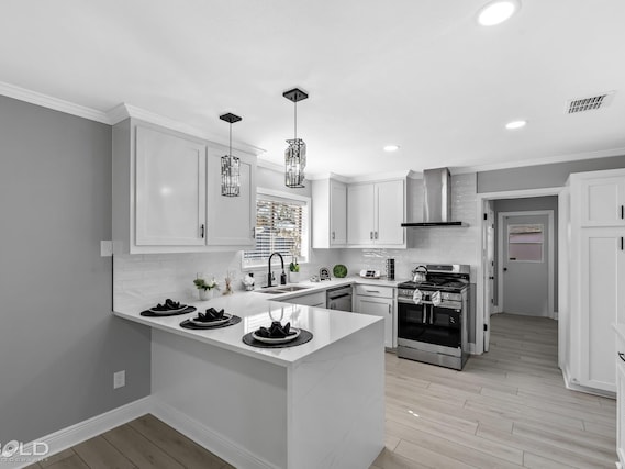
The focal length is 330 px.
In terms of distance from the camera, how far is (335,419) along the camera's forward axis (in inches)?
75.8

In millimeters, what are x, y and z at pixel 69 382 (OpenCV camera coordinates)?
(-1728, 1059, 2440)

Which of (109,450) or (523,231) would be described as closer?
(109,450)

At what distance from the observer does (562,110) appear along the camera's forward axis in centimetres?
237

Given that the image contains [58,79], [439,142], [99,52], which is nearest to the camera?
[99,52]

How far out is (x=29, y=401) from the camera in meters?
2.26

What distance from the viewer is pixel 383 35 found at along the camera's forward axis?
1565 millimetres

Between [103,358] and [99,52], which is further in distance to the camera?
[103,358]

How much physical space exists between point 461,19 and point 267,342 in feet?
5.86

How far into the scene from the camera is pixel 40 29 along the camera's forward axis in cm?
159

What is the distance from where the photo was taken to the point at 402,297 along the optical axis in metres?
4.11

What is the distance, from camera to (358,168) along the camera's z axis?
4373 millimetres

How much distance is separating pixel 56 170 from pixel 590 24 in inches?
127

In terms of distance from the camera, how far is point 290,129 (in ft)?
9.34

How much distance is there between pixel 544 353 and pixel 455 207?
2260 millimetres

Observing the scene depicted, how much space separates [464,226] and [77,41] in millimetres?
4179

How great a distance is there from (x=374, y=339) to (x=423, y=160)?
2500 millimetres

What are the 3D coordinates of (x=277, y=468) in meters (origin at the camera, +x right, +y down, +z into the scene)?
(-0.21, 1.39, 1.98)

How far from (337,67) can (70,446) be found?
3.10 metres

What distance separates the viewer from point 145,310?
2.75 m

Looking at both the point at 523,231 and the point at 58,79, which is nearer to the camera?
the point at 58,79

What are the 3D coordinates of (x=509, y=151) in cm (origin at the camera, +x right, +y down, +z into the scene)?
(211, -89, 347)

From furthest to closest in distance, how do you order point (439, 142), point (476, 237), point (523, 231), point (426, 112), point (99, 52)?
point (523, 231)
point (476, 237)
point (439, 142)
point (426, 112)
point (99, 52)
